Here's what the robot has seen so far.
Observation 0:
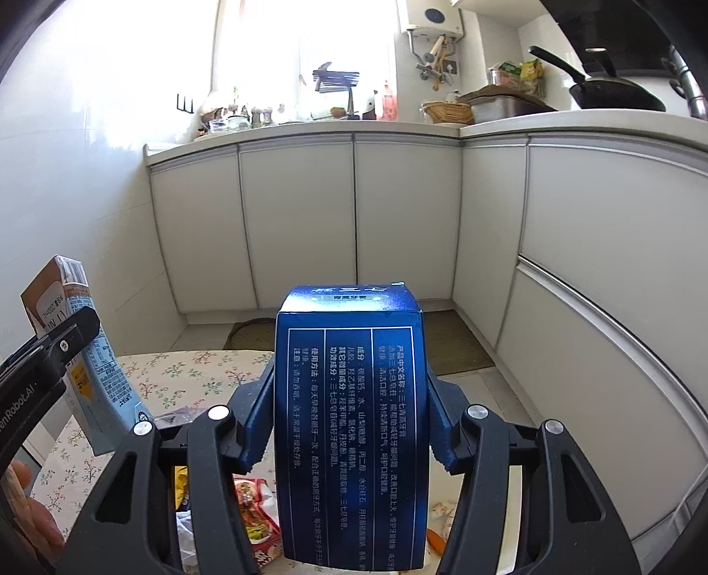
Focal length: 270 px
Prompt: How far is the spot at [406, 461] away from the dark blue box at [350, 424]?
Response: 2.4 cm.

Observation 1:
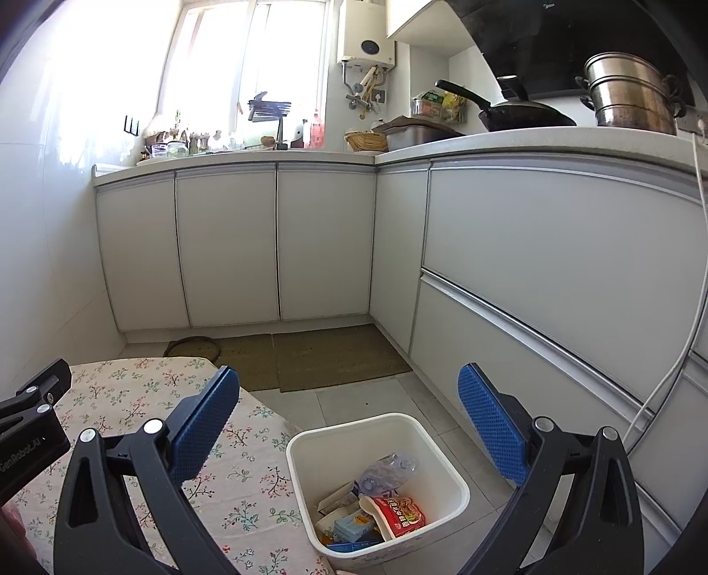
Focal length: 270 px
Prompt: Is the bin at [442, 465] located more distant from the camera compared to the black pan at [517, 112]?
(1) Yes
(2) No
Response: 2

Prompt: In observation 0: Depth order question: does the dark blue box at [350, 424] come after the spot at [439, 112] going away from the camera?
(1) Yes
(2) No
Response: 2

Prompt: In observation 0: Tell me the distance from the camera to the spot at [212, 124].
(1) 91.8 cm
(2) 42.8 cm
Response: 1

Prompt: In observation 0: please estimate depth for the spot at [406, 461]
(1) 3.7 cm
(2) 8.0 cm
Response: 2

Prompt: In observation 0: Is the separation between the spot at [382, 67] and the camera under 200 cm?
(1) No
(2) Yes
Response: 2

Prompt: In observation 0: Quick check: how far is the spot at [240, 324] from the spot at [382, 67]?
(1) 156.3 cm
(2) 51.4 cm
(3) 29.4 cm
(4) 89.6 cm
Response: 1

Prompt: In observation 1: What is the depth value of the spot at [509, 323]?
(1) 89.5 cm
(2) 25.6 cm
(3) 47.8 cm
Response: 3

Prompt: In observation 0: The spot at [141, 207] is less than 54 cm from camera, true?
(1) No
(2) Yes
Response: 1

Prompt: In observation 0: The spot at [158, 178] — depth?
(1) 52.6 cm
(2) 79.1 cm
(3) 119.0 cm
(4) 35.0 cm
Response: 2

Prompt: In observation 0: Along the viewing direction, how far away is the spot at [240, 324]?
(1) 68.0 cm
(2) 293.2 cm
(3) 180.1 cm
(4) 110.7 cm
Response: 4

